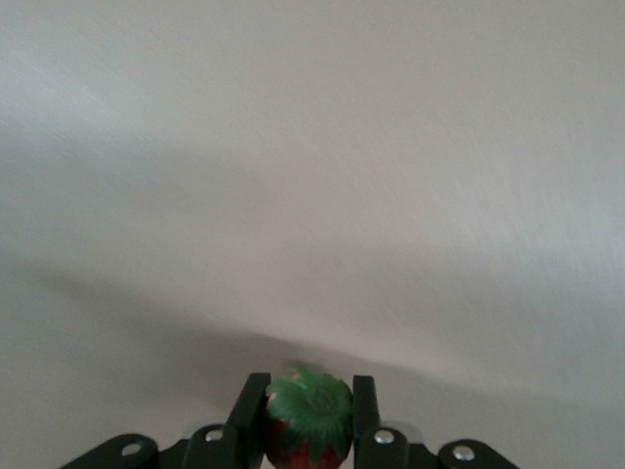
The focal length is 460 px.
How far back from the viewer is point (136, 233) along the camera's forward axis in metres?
0.178

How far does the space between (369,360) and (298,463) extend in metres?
0.058

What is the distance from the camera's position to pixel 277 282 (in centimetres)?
17.9

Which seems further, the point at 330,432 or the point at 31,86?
the point at 31,86

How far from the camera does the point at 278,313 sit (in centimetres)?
18.0

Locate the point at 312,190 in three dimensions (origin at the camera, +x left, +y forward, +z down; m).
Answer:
(0.000, 0.177, -0.017)

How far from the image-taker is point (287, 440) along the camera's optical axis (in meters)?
0.133

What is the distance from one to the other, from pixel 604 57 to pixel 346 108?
0.338 feet

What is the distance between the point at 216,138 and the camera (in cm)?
17.6

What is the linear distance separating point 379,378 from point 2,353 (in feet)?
0.482

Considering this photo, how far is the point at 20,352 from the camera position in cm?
18.1

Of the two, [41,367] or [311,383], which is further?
[41,367]

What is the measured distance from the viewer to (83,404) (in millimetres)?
183

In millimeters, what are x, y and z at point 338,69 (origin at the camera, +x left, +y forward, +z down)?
(-10, 174, -62)

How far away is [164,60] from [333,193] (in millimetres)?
80

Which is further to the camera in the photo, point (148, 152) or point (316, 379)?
point (148, 152)

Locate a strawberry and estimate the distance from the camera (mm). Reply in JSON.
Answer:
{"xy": [308, 423], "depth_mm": 134}

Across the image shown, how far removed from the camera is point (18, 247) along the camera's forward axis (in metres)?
0.179
